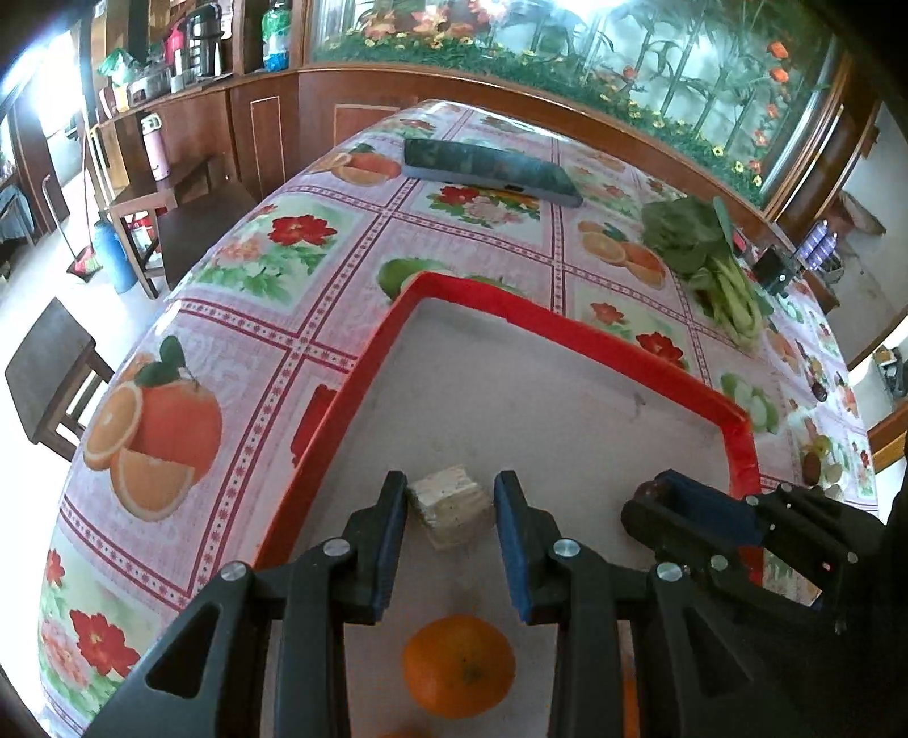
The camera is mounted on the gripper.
Prompt: If the phone near [455, 162] were pushed to the pale white fruit chunk near [452, 506], would it move closer to the viewer or farther from the viewer?
Response: closer

Prompt: Judging by the image, which way, down or up, should the phone near [455, 162] go to reach the pale white fruit chunk near [452, 506]?
Response: down

Prompt: Is the pale white fruit chunk near [452, 506] broader than 40 millimeters?
Response: no

